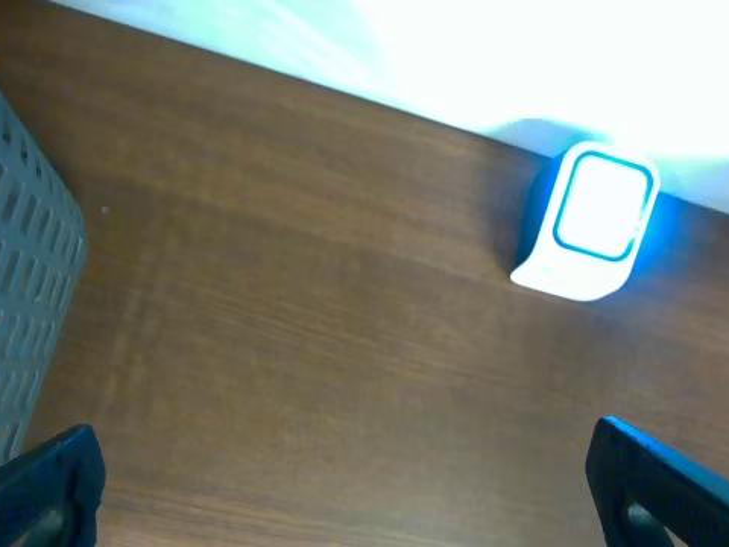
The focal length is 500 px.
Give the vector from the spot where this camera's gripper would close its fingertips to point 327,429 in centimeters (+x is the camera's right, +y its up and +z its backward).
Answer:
(-2.9, -10.2, -33.6)

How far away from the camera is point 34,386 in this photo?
1.240ft

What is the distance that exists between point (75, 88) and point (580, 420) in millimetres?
573

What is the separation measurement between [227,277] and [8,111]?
213 mm

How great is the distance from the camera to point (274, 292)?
448 millimetres

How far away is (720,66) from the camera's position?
1.184 ft

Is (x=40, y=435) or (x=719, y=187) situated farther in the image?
(x=719, y=187)

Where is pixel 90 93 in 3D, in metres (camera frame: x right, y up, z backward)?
(-0.260, 0.170, -0.457)

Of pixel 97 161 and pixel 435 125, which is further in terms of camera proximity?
pixel 435 125

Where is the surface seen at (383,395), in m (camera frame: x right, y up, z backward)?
(0.017, -0.110, -0.445)

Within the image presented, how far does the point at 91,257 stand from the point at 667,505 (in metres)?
0.456

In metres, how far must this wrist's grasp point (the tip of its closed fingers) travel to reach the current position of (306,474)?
0.356

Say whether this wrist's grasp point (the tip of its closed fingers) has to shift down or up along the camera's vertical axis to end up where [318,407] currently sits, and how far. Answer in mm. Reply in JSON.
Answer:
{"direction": "down", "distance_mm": 84}

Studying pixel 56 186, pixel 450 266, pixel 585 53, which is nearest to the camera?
pixel 56 186

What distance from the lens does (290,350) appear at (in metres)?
0.440

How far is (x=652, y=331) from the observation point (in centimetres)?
50.6

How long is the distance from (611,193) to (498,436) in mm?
238

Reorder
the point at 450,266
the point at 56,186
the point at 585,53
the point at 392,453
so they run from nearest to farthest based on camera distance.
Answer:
the point at 56,186 < the point at 585,53 < the point at 392,453 < the point at 450,266

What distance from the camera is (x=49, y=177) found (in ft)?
1.070

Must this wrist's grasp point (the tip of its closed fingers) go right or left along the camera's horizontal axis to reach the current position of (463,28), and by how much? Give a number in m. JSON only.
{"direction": "right", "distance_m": 0.082}

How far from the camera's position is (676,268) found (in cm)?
52.7

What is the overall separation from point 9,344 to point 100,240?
0.137 m

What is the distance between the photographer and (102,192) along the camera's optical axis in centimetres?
44.0

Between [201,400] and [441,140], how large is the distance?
0.342 meters

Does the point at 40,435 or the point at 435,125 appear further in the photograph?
the point at 435,125

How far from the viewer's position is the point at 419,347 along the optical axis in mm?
460

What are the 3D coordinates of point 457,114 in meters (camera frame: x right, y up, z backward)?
(0.093, 0.159, -0.498)
